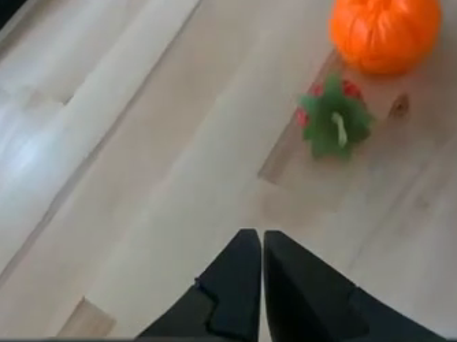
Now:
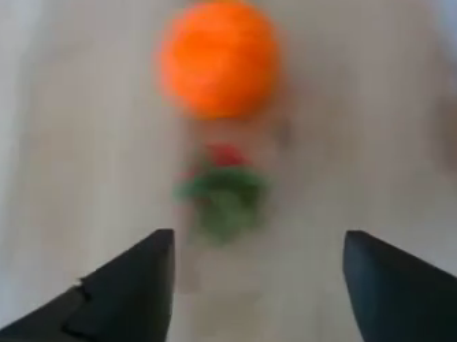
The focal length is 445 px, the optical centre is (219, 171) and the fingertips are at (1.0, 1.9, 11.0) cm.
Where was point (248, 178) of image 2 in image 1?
[359, 118]
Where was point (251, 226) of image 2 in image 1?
[342, 155]
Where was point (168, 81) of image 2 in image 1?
[331, 19]
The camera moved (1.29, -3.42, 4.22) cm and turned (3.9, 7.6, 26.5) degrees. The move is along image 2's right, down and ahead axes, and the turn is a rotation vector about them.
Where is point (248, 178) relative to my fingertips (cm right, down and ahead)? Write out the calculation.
Match in image 1: (359, 118)
Lens distortion: small
Without the rotation = (359, 118) rotated by (-3.9, -7.6, -26.5) degrees = (268, 107)
Disparity in y = 107 - 178 = -71 px
Pixels from centre = 107 - 171 = -64 px
Depth = (focal length * move down - pixels from centre * move ahead) / disparity = (445 * (-3.42) - (-64) * 4.22) / (-71) = (-1521.9 - (-270.08)) / (-71) = -1251.82 / (-71) = 17.6 cm
Right of the camera = (x - centre x) * depth / focal length = (248 - 219) * 17.6 / 445 = 1.1 cm
Down from the camera = (y - centre y) * depth / focal length = (178 - 171) * 17.6 / 445 = 0.3 cm
From the fingertips = (right, down, depth) - fingertips = (1.1, 0.3, 17.6) - (1.0, 1.9, 11.0) = (0.1, -1.6, 6.6) cm
If I closed now, would that point be between the fingertips? no
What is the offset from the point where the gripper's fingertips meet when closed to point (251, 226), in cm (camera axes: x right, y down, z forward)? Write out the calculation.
Match in image 1: (342, 155)
Lens distortion: small
Without the rotation = (342, 155) rotated by (-3.9, -7.6, -26.5) degrees = (269, 146)
Disparity in y = 146 - 226 = -80 px
Pixels from centre = 146 - 171 = -25 px
Depth = (focal length * move down - pixels from centre * move ahead) / disparity = (445 * (-3.42) - (-25) * 4.22) / (-80) = (-1521.9 - (-105.5)) / (-80) = -1416.4 / (-80) = 17.7 cm
Right of the camera = (x - centre x) * depth / focal length = (251 - 219) * 17.7 / 445 = 1.3 cm
Down from the camera = (y - centre y) * depth / focal length = (226 - 171) * 17.7 / 445 = 2.2 cm
From the fingertips = (right, down, depth) - fingertips = (1.3, 2.2, 17.7) - (1.0, 1.9, 11.0) = (0.3, 0.3, 6.7) cm
If I closed now, would that point be between the fingertips? no
